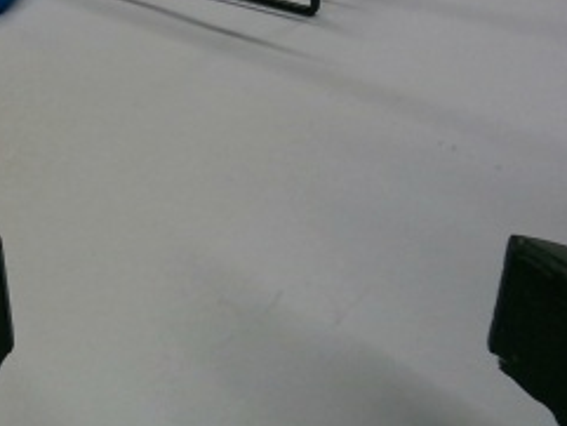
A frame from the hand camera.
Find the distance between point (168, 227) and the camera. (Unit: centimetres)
17.4 centimetres.
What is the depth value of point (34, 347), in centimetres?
Close to 14.9 centimetres.
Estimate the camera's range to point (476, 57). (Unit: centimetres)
21.3 centimetres or so.
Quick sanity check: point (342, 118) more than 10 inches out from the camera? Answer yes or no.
No.
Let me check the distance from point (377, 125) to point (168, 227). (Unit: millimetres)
Somewhere around 85 millimetres.
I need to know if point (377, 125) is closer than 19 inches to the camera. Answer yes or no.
Yes.
